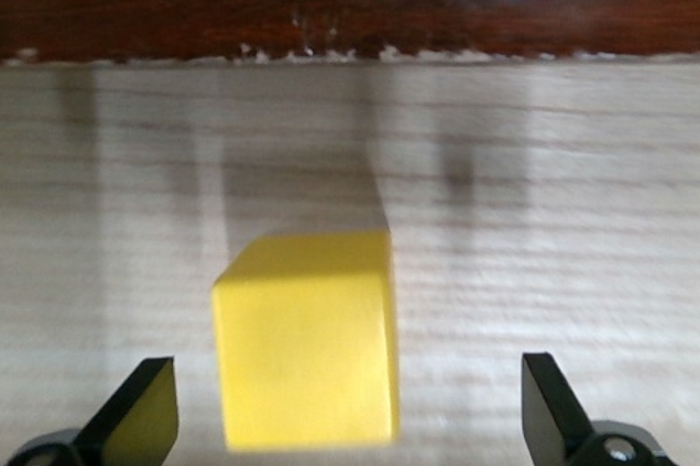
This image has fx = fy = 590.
Camera distance of the yellow block? Report lengths in inches.

approximately 5.7 in

Is the yellow block small enough across to fit a 4 in opening?

yes

